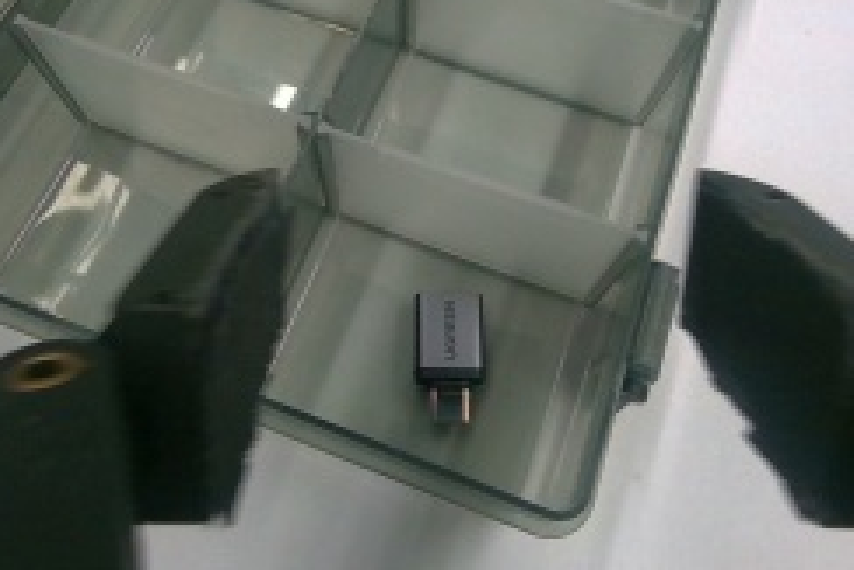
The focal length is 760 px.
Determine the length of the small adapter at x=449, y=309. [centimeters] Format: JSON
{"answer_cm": 2.6}
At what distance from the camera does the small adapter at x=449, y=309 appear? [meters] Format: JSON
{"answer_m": 0.162}
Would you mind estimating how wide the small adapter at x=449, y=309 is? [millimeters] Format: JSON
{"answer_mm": 14}
